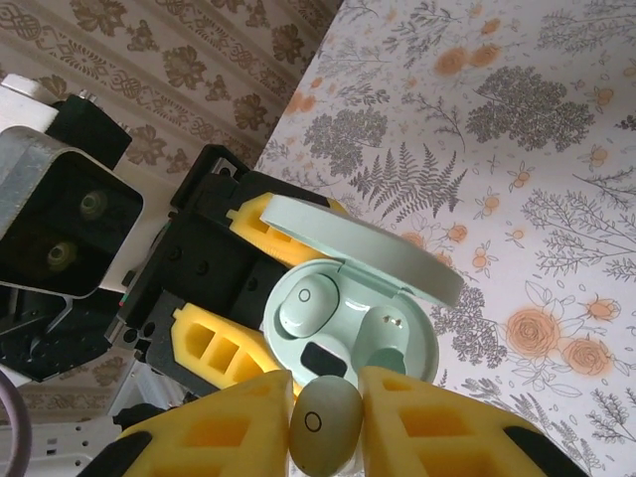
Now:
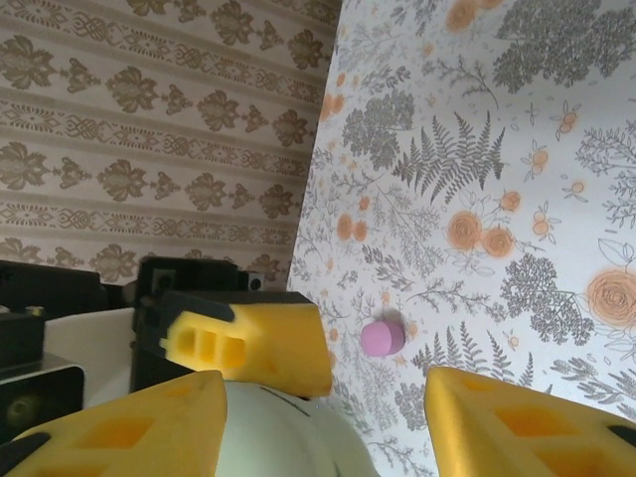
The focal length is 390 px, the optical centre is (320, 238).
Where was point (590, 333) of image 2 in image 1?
[502, 358]
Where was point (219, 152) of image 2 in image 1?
[170, 109]
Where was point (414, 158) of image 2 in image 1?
[375, 174]
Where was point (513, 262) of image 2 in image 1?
hidden
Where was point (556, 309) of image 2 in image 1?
[478, 334]
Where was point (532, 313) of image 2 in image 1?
[455, 334]
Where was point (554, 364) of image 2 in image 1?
[465, 381]
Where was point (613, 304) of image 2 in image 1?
[526, 337]
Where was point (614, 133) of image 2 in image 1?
[556, 198]
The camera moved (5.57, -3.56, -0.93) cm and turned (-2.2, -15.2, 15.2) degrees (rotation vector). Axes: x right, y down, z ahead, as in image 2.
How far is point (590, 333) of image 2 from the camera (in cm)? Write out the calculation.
Match in image 1: (502, 358)
Lens distortion: small
With the camera's turn undone = (502, 358) rotated by (2.2, 15.2, -15.2) degrees = (676, 287)
Shift in x = 676 - 590 = 86 px
Pixels from centre = 676 - 320 = 356 px
Depth = (focal length * move right - pixels from centre * move ahead) / shift = (390 * 5.57 - 356 * (-0.93)) / 86 = (2172.3 - (-331.08)) / 86 = 2503.38 / 86 = 29.1 cm
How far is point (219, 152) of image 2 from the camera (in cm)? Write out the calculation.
Match in image 1: (170, 109)
Lens distortion: small
With the camera's turn undone = (170, 109) rotated by (2.2, 15.2, -15.2) degrees = (250, 131)
Shift in x = 250 - 219 = 31 px
Pixels from centre = 250 - 320 = -70 px
Depth = (focal length * move right - pixels from centre * move ahead) / shift = (390 * 5.57 - (-70) * (-0.93)) / 31 = (2172.3 - 65.1) / 31 = 2107.2 / 31 = 68.0 cm
